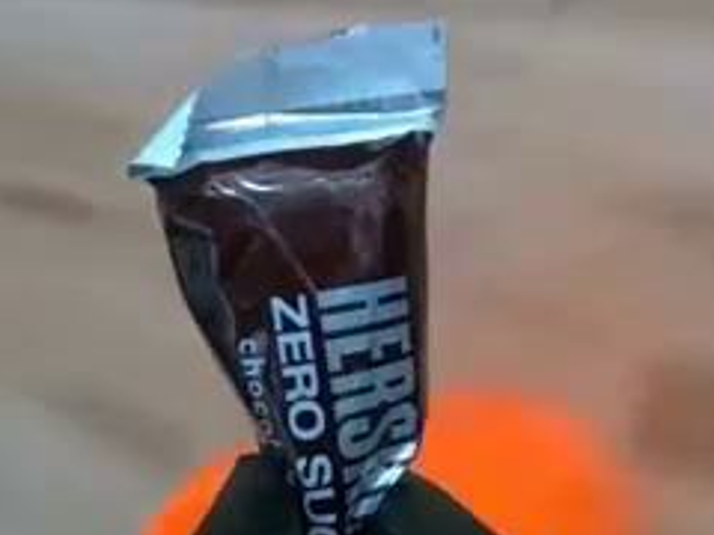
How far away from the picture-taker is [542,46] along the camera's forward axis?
30.6 centimetres

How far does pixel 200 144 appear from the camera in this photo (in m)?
0.087

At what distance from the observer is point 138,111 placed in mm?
394

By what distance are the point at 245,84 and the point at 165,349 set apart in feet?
1.132

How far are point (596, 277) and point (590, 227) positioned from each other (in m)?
0.016

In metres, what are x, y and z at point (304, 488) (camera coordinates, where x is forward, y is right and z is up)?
(0.092, -0.005, -0.021)

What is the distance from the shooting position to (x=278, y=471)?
93 millimetres

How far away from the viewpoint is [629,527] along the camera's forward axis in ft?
1.090

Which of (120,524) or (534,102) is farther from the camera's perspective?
(120,524)

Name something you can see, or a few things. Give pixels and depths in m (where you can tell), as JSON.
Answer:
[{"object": "blurred orange basket", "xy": [504, 500]}, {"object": "dark brown candy bar", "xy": [307, 310], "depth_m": 0.088}]

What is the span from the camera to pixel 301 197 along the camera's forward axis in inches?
3.38

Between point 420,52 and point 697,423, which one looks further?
point 697,423

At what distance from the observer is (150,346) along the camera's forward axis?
0.427m

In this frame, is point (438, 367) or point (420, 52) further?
point (438, 367)

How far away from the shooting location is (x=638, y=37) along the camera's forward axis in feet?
0.957

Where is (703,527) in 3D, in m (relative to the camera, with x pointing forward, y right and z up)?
(0.319, 0.111, -0.084)

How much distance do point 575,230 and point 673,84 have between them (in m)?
0.052

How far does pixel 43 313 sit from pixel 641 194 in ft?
0.944
